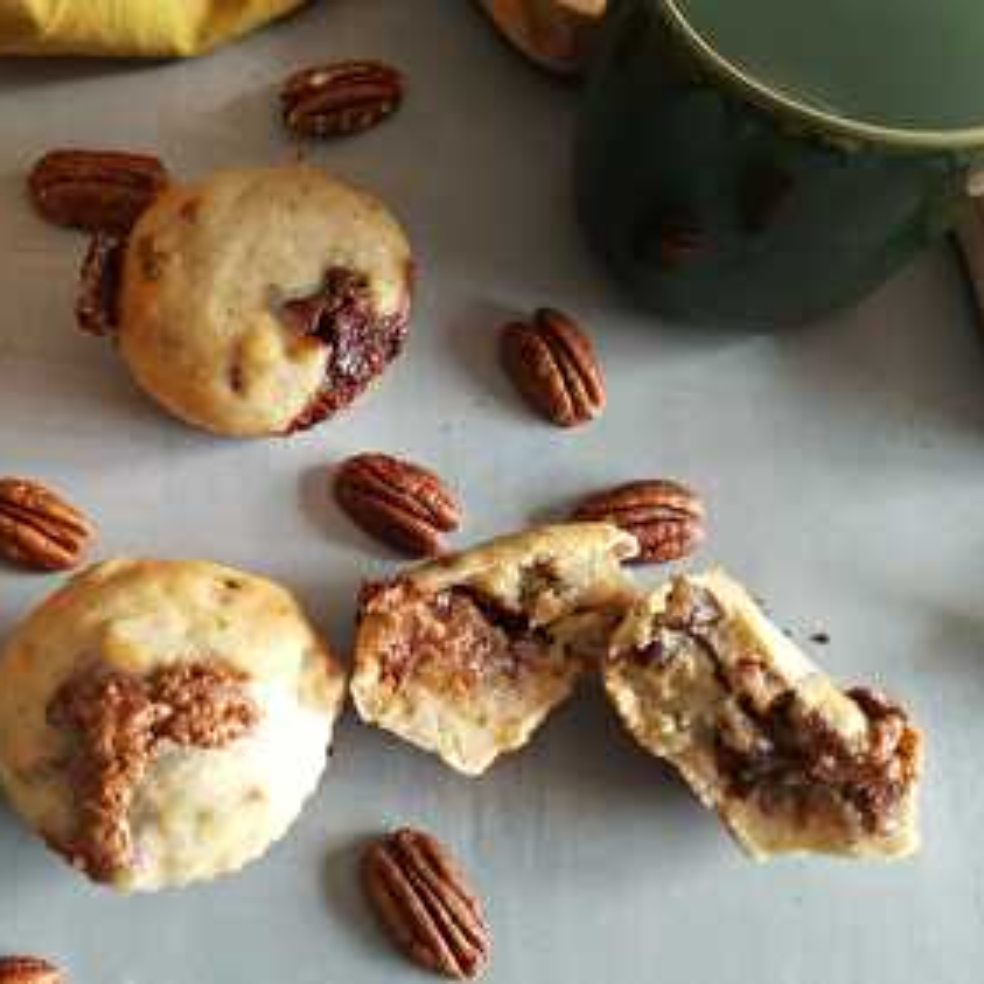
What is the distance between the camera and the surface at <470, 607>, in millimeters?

536 millimeters

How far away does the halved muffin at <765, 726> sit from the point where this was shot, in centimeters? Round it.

52 centimeters

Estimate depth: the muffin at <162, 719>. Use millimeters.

512 millimeters

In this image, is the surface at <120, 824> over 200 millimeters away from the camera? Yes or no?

Yes

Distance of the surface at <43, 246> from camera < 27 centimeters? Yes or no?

No

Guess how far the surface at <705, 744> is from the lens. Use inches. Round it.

21 inches

